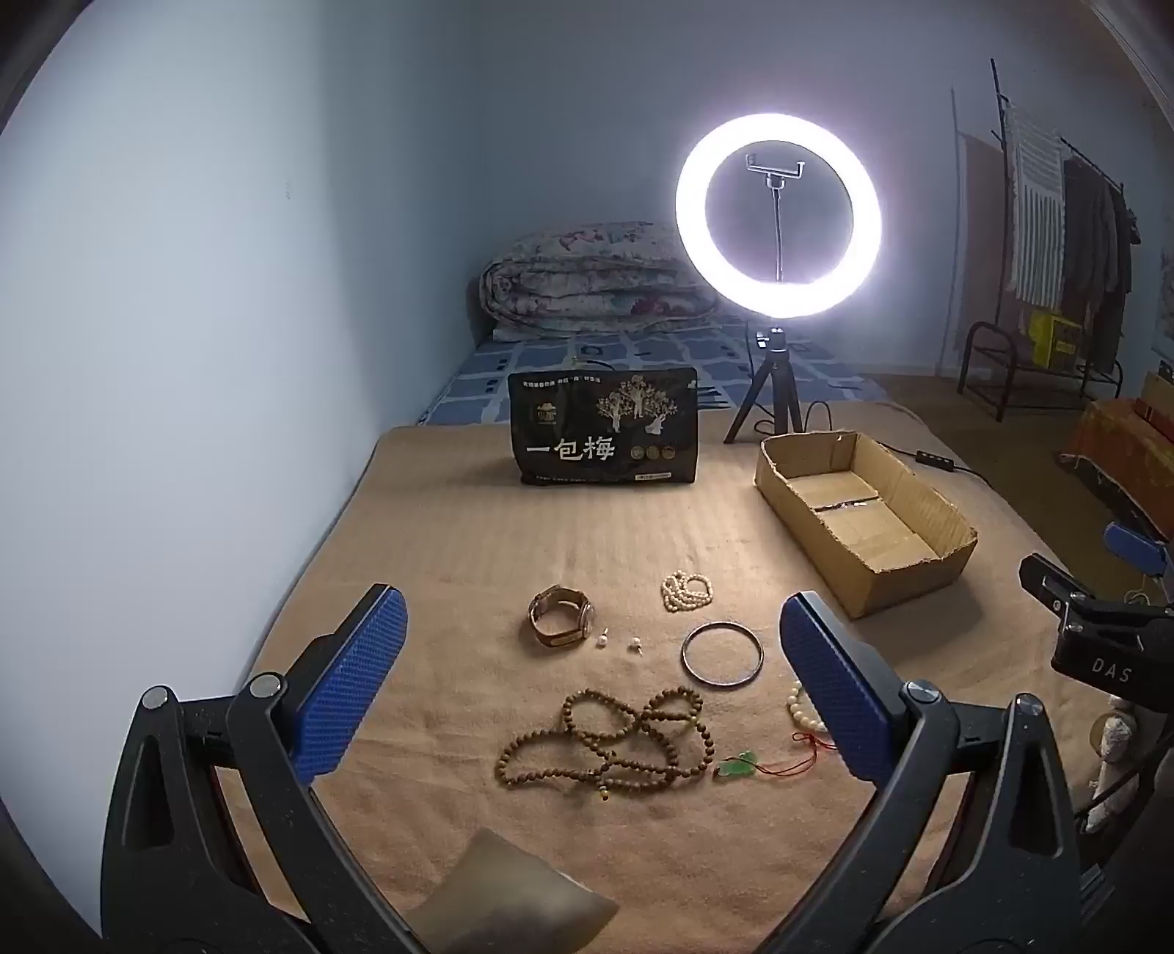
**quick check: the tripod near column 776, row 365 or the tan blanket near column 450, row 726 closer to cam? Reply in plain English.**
Of the tripod near column 776, row 365 and the tan blanket, the camera is closer to the tan blanket.

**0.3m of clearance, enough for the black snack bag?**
yep

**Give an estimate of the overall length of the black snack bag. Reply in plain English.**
At full length, the black snack bag measures close to 0.234m.

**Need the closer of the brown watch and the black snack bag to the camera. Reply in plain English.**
Weighing the brown watch against the black snack bag for camera distance, the nearer is the brown watch.

